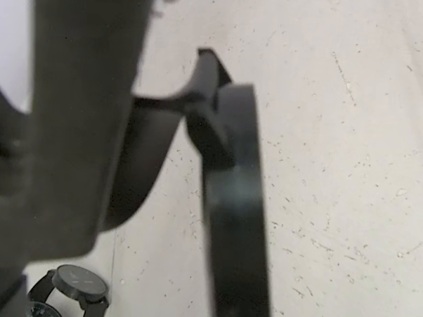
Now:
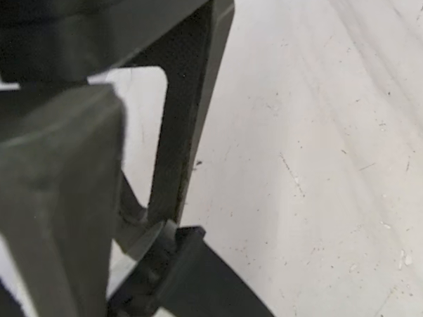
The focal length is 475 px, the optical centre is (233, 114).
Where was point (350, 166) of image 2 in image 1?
[414, 86]
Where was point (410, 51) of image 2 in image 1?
out of view
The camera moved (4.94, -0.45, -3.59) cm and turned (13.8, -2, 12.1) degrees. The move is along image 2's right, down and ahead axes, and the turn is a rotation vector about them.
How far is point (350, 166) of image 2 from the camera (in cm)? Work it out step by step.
Match in image 1: (414, 86)
Lens distortion: small
With the camera's turn undone = (414, 86) rotated by (-13.8, 2, -12.1) degrees = (436, 161)
Disparity in x = 436 - 350 = 86 px
Pixels from centre = 436 - 233 = 203 px
Depth = (focal length * move right - pixels from centre * move ahead) / disparity = (475 * 4.94 - 203 * (-3.59)) / 86 = (2346.5 - (-728.77)) / 86 = 3075.27 / 86 = 35.8 cm
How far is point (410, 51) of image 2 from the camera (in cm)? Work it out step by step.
Match in image 1: out of view, so can't triangulate
Estimated depth ~ 37.9 cm
